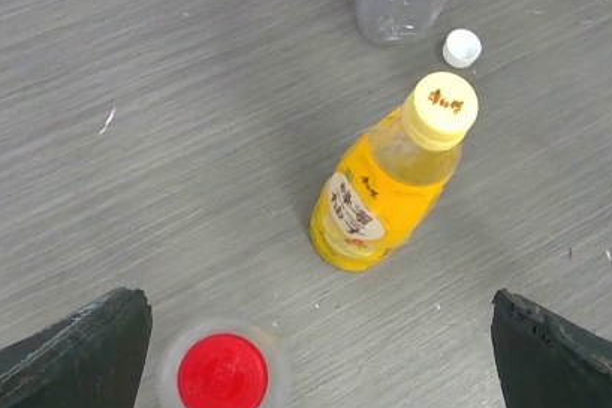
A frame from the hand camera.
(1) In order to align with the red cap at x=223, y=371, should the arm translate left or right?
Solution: left
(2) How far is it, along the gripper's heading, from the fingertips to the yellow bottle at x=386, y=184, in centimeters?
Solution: approximately 12.8 centimeters
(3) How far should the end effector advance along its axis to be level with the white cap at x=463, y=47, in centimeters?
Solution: approximately 36.4 centimeters
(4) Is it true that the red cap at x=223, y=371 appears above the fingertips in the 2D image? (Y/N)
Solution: N
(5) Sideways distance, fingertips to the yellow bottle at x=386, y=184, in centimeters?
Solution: 3.1 centimeters right
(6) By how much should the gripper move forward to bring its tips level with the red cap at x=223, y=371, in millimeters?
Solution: approximately 88 millimeters
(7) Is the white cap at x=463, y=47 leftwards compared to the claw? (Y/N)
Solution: N
